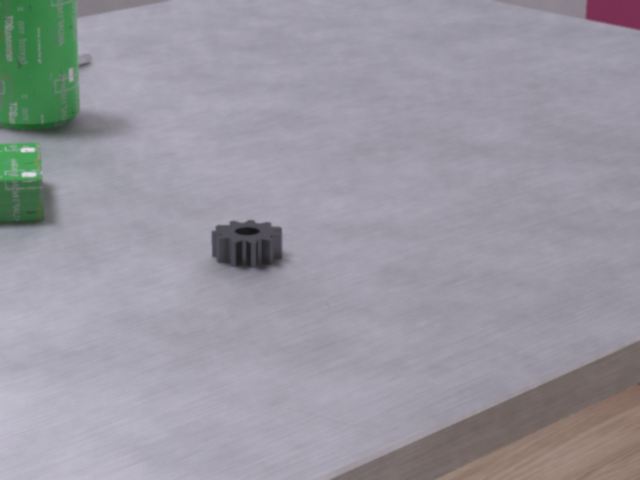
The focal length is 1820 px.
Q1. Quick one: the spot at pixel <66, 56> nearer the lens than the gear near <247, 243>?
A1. No

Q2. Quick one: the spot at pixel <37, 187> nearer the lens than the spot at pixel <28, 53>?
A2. Yes

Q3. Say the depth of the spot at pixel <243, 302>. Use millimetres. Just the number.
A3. 1061

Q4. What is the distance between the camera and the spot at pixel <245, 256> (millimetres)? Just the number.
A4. 1118

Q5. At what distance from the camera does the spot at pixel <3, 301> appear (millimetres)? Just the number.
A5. 1059

